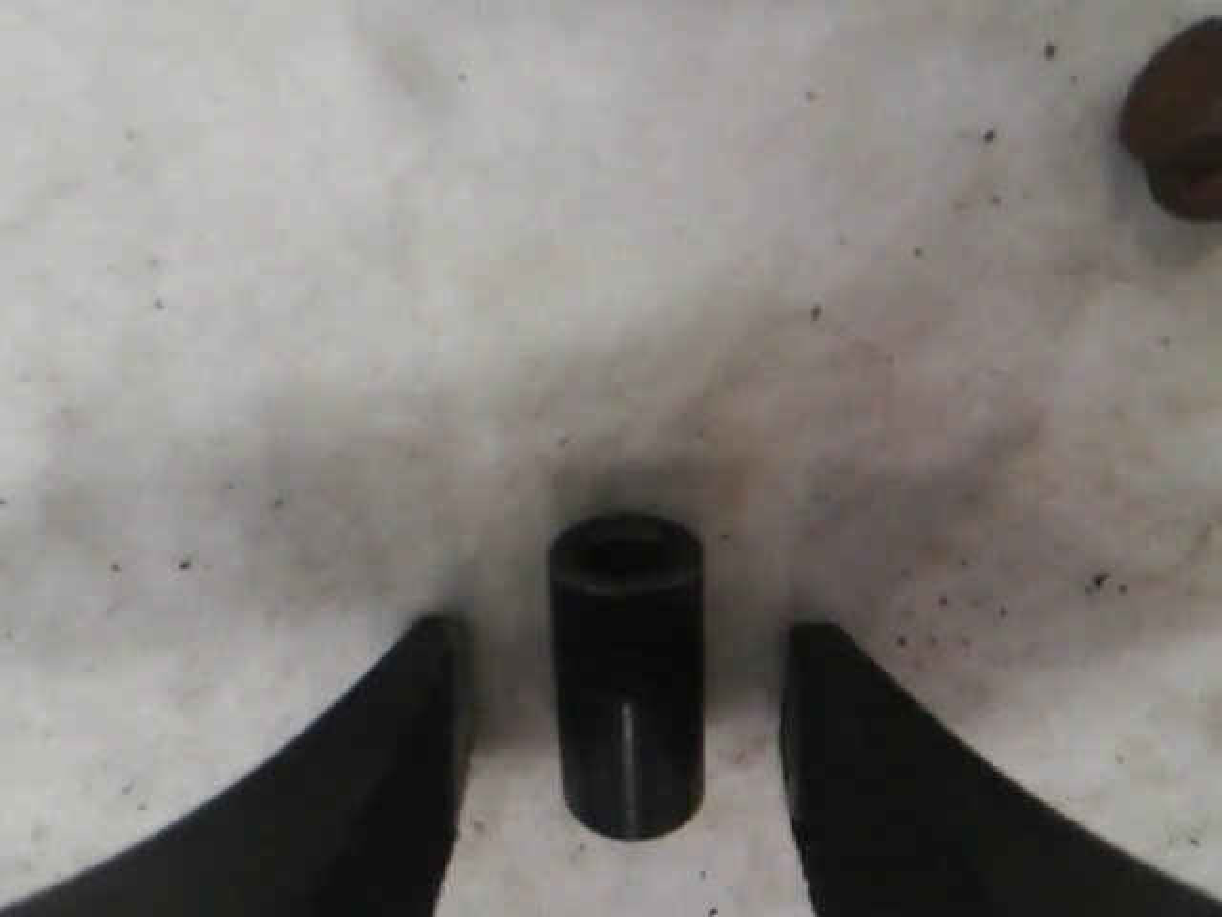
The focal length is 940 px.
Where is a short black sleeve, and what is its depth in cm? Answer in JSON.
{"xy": [629, 669], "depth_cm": 10.4}
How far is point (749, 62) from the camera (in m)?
0.10
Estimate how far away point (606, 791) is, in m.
0.11
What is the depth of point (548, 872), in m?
0.14
